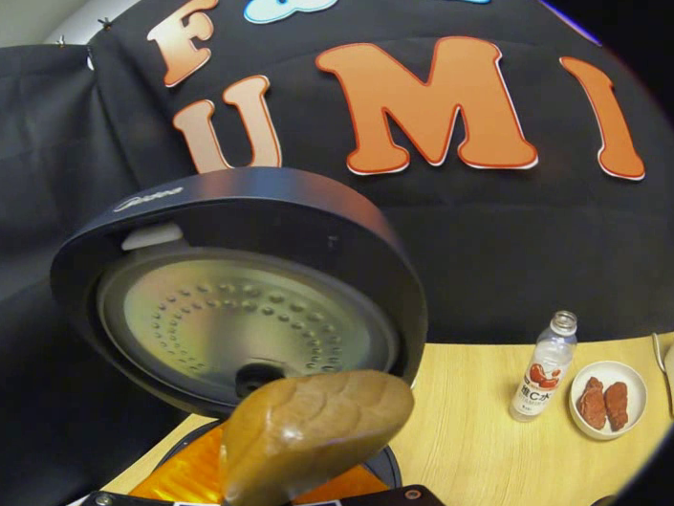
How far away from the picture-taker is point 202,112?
1.844 ft

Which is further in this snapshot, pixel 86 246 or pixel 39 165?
pixel 39 165

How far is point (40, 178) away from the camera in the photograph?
50.9cm

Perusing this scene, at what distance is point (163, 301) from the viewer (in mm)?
136

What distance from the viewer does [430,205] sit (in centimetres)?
54.8

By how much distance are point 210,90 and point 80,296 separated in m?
0.635

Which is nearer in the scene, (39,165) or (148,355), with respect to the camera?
(148,355)

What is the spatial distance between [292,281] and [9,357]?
1.031 m

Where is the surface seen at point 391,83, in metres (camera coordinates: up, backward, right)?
(0.344, -0.474, 0.123)

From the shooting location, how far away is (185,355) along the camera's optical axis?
16.5 centimetres

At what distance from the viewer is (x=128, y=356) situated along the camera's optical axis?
0.507ft

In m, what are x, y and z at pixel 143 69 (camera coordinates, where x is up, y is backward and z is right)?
(0.535, -0.509, -0.411)

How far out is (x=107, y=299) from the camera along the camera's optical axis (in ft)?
0.409

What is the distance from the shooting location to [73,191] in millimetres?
551

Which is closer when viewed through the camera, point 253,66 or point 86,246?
point 86,246

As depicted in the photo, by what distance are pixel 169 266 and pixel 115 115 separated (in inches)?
28.52

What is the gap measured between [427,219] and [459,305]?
0.207 metres

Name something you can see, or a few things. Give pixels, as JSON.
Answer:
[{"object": "small bottle", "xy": [542, 378]}, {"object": "light wooden table", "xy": [499, 469]}]
